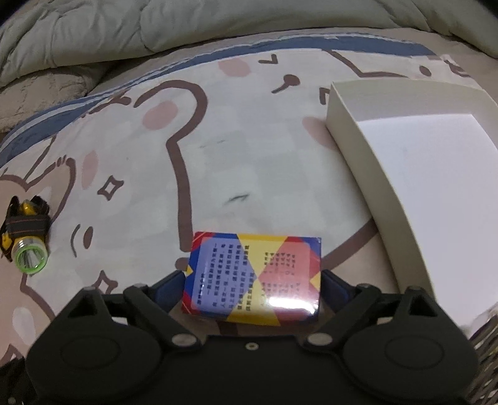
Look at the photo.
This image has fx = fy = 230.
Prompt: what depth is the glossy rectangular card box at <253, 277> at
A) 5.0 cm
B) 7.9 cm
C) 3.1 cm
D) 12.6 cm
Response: D)

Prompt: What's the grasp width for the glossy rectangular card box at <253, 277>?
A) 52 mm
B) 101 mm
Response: A)

